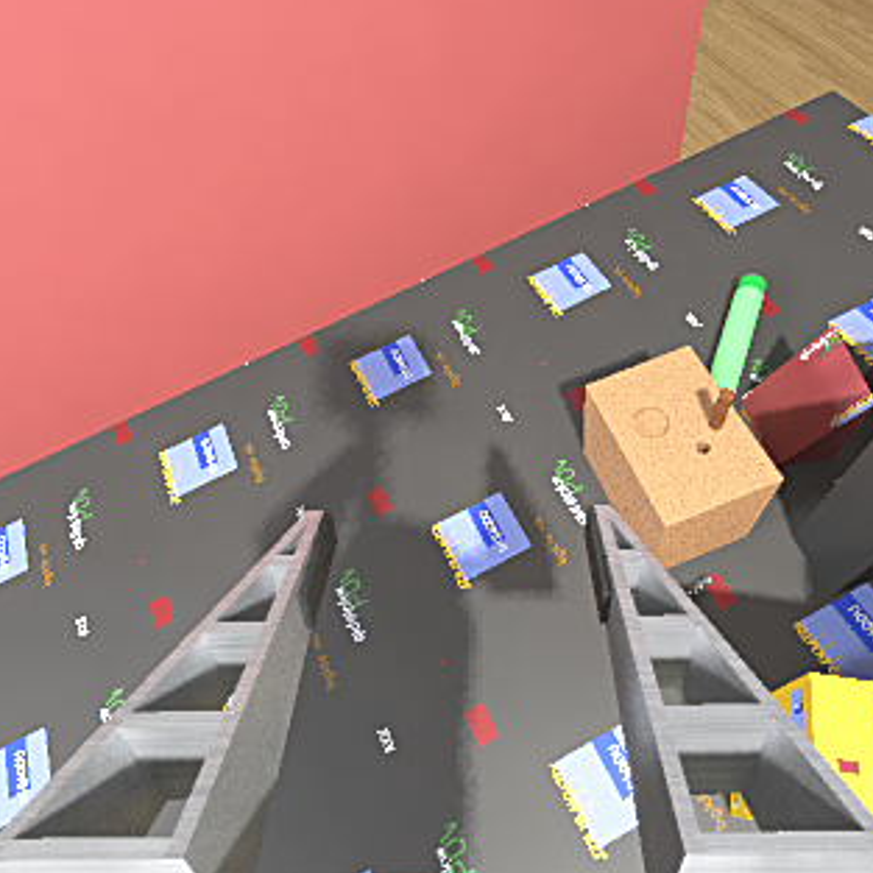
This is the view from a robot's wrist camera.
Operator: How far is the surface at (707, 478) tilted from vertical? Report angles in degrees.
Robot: 90°
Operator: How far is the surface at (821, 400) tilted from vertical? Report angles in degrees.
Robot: 32°
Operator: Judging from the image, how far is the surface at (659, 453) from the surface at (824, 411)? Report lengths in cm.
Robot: 11.6 centimeters
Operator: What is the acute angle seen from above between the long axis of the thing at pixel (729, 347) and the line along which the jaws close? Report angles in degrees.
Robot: 66°
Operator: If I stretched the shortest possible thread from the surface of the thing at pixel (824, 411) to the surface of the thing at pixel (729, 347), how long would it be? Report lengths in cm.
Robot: 0.8 centimeters
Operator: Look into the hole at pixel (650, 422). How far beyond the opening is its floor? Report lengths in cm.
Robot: 0.3 centimeters
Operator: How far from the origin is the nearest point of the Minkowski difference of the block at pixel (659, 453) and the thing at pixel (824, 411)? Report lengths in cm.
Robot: 3.6 centimeters
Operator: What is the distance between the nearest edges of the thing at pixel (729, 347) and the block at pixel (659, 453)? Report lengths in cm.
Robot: 1.2 centimeters
